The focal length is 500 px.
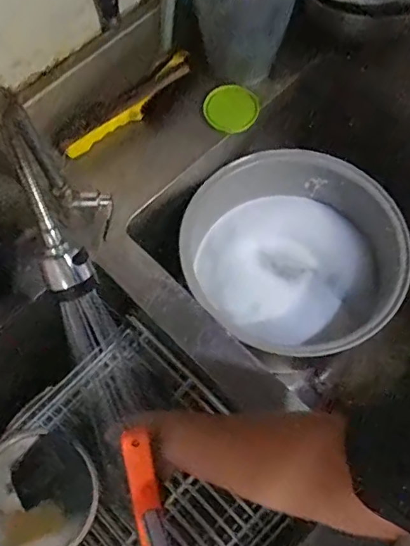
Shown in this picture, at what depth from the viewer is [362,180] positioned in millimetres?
839

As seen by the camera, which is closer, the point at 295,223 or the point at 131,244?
the point at 131,244

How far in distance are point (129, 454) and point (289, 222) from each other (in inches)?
20.70

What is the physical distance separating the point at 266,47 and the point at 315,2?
0.09 meters

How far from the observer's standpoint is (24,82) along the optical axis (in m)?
0.67

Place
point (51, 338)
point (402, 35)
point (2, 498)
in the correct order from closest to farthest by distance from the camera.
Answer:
point (2, 498) < point (402, 35) < point (51, 338)

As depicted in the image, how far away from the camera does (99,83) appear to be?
29.20 inches

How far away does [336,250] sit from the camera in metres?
0.89

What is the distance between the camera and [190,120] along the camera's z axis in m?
0.82

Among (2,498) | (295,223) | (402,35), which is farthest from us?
(295,223)

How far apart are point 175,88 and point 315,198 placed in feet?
1.00

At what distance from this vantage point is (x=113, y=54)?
0.74 m

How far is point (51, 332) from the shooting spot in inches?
31.95

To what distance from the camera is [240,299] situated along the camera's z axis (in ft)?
2.82

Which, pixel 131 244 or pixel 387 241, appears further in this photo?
pixel 387 241

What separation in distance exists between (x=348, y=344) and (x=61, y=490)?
0.46 m

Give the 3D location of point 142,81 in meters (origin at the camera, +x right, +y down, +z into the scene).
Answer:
(-0.094, -0.288, 0.774)

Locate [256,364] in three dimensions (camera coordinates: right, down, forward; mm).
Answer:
(66, 119, 638)

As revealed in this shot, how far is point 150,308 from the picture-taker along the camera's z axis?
0.67 meters

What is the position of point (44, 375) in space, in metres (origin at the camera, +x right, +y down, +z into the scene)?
(-0.267, 0.171, 0.818)

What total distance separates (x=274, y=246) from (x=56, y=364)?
0.43 metres

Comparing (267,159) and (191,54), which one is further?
(267,159)

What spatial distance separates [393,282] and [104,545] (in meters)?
0.58
